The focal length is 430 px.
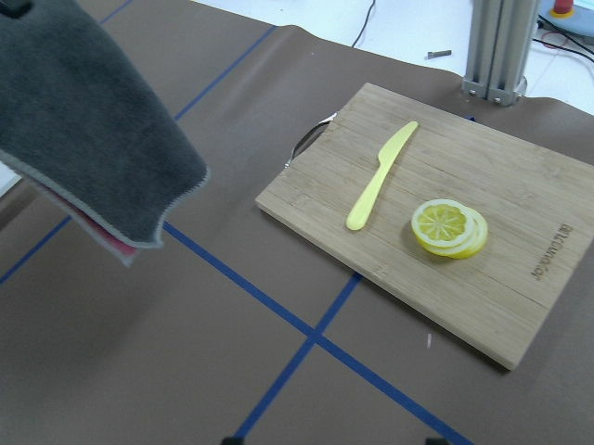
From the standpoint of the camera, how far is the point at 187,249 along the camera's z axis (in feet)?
1.765

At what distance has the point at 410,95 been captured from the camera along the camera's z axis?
0.591 metres

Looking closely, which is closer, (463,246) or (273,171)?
(463,246)

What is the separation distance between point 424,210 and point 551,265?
0.128m

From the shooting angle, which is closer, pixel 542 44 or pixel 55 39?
pixel 55 39

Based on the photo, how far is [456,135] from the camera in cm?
51.9

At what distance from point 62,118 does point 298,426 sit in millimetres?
324

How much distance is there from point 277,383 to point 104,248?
0.304 metres

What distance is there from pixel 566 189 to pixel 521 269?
0.358 feet

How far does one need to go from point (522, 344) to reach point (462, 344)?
0.051 m

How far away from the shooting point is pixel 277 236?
0.517 m

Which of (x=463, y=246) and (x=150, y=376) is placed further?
(x=150, y=376)

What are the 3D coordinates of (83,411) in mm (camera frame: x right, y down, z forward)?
(-226, 201, 452)

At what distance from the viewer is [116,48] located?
0.305m

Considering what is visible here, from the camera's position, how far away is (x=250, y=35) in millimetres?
767

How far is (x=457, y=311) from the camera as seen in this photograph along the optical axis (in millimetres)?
406

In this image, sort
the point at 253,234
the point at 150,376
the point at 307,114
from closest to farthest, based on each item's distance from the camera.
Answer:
the point at 150,376 → the point at 253,234 → the point at 307,114

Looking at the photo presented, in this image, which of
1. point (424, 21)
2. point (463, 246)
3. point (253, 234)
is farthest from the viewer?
point (424, 21)

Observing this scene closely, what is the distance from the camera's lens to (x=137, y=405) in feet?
1.449

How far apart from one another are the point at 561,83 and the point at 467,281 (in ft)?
1.493

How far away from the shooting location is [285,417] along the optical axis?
403 millimetres

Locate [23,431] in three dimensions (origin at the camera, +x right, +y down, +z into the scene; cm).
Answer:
(-29.3, 22.5, 45.5)

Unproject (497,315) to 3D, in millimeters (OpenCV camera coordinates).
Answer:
(183, 87, 395)
